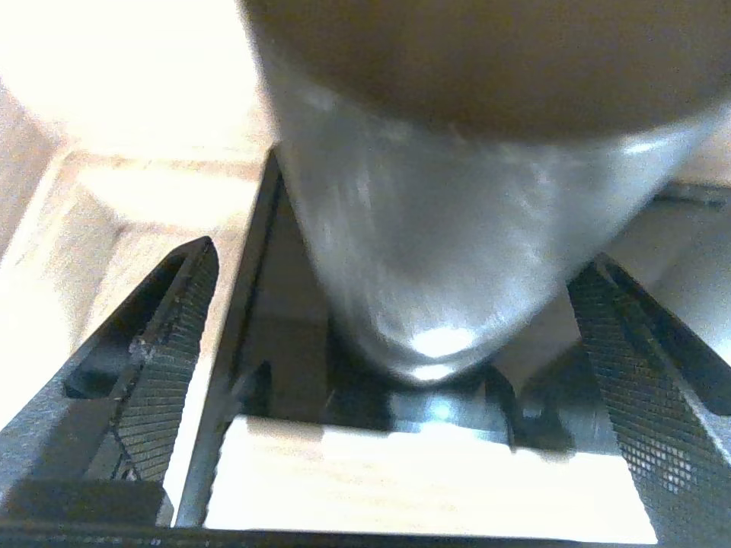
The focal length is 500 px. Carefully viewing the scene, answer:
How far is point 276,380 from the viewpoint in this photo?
6.18 inches

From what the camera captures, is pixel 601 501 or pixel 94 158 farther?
pixel 94 158

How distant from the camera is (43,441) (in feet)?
0.216

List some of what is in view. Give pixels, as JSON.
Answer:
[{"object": "dark grey cup", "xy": [471, 227]}]

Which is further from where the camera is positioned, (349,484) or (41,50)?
(41,50)

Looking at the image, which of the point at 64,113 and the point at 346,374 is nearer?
the point at 346,374

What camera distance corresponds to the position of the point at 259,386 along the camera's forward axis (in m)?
0.155

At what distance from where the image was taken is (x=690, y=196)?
8.46 inches

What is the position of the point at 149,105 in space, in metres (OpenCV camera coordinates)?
(-0.099, -0.077, 0.223)

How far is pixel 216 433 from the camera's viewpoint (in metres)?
0.146

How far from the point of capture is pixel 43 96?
217 mm

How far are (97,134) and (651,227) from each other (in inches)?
10.07

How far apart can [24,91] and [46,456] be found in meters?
0.215

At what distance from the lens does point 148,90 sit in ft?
0.710

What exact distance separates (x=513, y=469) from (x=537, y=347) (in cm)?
4.2

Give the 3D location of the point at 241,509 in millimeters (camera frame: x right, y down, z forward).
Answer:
(-35, 66, 135)

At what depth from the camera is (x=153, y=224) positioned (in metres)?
0.277
